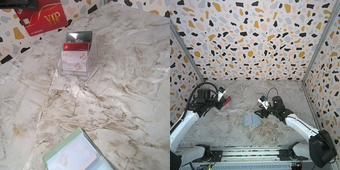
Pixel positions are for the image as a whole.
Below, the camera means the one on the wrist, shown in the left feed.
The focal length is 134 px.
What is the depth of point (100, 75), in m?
0.39
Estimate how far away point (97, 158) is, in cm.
25.2
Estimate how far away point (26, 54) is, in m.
0.58
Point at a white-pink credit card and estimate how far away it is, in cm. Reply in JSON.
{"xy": [72, 158], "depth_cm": 26.6}
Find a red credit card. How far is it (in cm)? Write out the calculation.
Location: (42, 13)
Edges: (19, 22), (62, 7)
Size in pixels = √((62 - 19)² + (22 - 7)²) = 46 px
Physical size ≈ 8.4 cm
Depth = focal length · physical size / size in pixels = 134 · 8.4 / 46 = 24.5 cm
